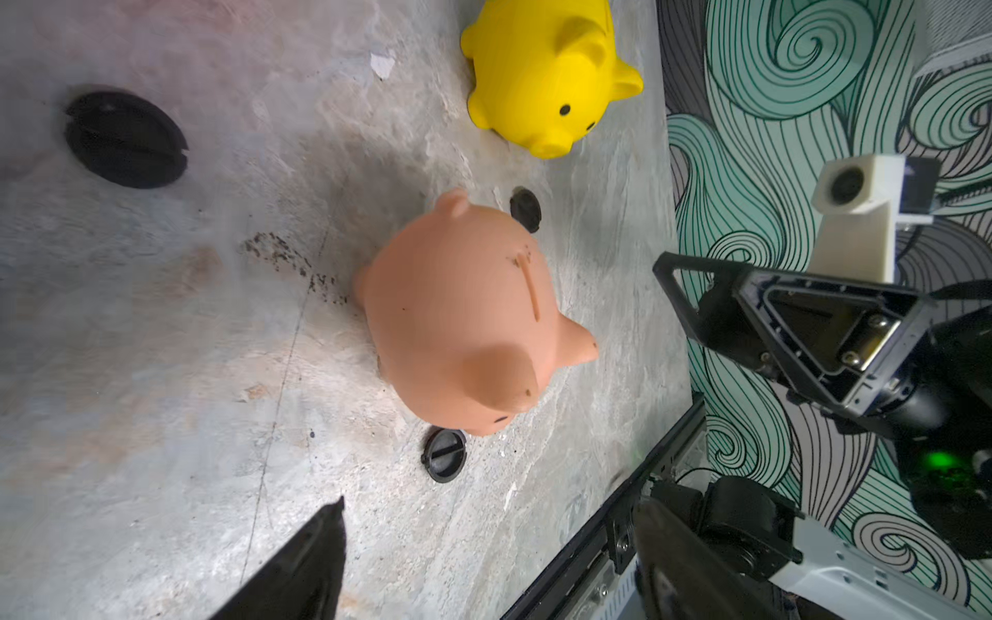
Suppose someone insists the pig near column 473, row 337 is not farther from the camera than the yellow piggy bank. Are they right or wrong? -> Right
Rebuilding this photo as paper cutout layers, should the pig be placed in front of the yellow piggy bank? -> Yes
